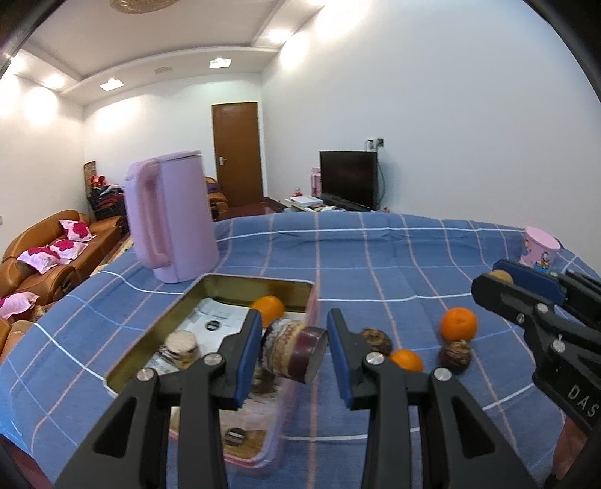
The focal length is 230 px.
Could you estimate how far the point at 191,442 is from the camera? 0.040 meters
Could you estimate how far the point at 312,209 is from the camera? 2.047 meters
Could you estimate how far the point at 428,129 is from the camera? 1.090 meters
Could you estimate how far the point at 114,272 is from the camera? 0.330 meters
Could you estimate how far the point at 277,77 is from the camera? 2.784 meters
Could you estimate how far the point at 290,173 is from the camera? 3.216 meters
